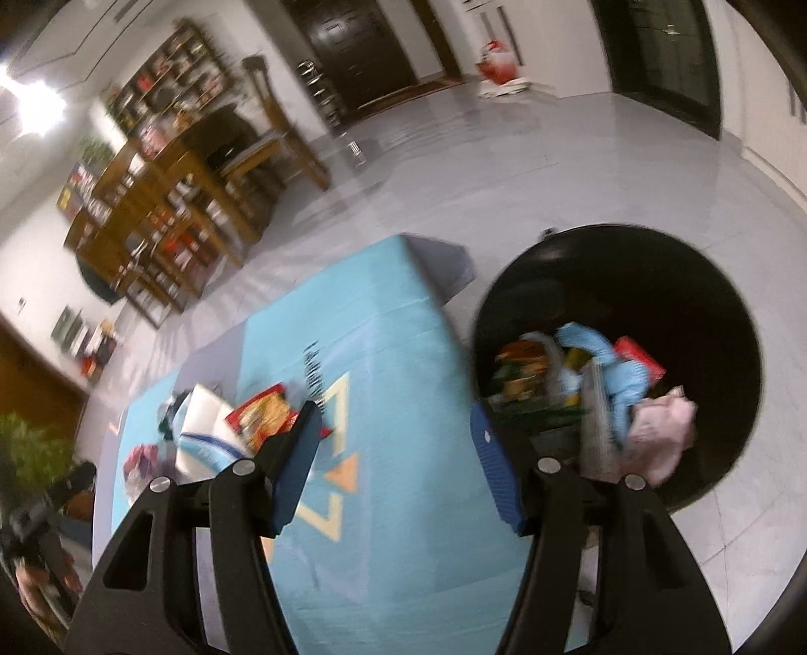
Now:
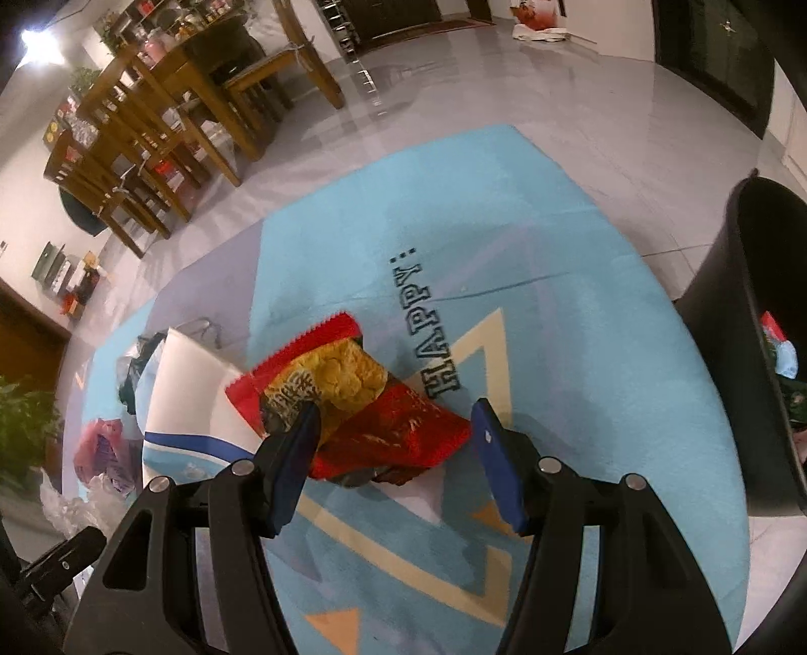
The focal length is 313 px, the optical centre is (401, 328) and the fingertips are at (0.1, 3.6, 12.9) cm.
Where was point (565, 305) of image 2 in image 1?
[379, 367]
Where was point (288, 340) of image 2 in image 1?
[256, 396]
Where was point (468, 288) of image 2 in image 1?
[338, 361]
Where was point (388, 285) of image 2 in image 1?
[302, 363]
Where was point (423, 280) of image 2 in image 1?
[318, 359]
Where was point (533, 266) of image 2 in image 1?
[370, 345]
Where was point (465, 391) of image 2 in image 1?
[326, 416]
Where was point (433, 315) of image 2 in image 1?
[319, 377]
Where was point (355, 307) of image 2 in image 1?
[286, 376]
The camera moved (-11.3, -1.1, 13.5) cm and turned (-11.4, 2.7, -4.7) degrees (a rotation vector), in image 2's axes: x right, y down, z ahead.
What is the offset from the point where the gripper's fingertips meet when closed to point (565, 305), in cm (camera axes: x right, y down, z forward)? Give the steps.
Same point in image 1: (379, 367)
Lens distortion: too large to triangulate
Depth ≈ 13.9 cm
Right of the camera ≈ 8.1 cm
Down from the camera ≈ -1.1 cm
From the fingertips = (right, down, depth) - fingertips = (8.1, -1.1, 13.9) - (0.1, 3.6, 12.9) = (8.0, -4.7, 1.0) cm
Is that point where the fingertips would close? no
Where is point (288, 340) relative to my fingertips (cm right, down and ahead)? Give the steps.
Same point in image 1: (256, 396)
Lens distortion: too large to triangulate
Depth ≈ 18.5 cm
Right of the camera ≈ -7.0 cm
Down from the camera ≈ 0.8 cm
From the fingertips = (right, down, depth) - fingertips = (-7.0, 0.8, 18.5) - (0.1, 3.6, 12.9) = (-7.1, -2.8, 5.6) cm
Is that point where the fingertips would close? no
